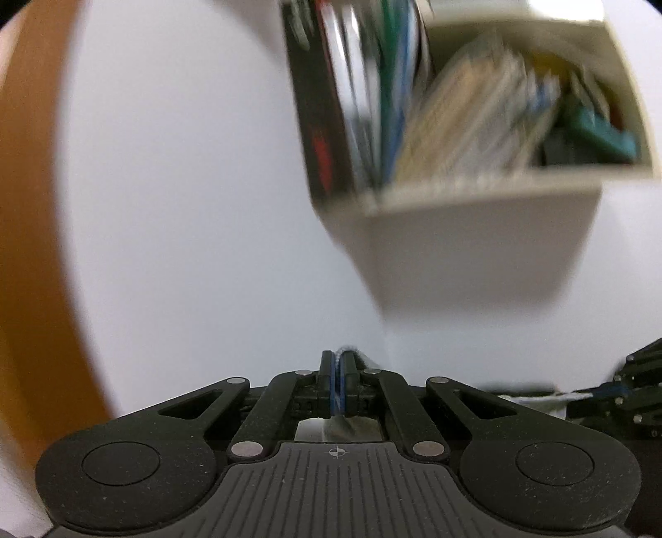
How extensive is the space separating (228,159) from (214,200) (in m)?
0.054

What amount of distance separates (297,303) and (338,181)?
187mm

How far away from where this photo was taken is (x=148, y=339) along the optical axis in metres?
0.193

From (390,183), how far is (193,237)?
288mm

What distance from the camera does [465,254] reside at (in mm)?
629

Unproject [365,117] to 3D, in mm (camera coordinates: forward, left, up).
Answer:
(413, -44, 245)

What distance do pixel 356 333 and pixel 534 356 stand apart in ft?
1.495

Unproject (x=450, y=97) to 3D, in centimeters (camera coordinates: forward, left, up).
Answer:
(36.3, -16.3, 26.4)

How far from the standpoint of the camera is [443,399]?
0.077 metres

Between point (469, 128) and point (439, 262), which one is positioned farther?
point (439, 262)

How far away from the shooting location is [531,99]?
32.4 centimetres

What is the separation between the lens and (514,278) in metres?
0.602

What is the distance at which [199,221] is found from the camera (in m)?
0.251

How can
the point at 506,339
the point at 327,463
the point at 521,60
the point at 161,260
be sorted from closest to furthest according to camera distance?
the point at 327,463 → the point at 161,260 → the point at 521,60 → the point at 506,339

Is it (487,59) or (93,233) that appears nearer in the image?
(93,233)

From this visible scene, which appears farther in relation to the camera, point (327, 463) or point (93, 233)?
point (93, 233)

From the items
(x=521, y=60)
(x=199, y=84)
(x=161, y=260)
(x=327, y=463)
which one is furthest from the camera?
(x=521, y=60)

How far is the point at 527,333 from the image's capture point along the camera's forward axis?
61.6cm

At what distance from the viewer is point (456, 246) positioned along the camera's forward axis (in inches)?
24.90

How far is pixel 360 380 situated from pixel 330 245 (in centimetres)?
39.0

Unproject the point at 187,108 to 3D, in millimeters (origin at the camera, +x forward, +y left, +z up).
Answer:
(236, 141, 165)

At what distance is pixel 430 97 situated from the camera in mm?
376

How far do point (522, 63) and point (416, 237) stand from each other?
0.427m
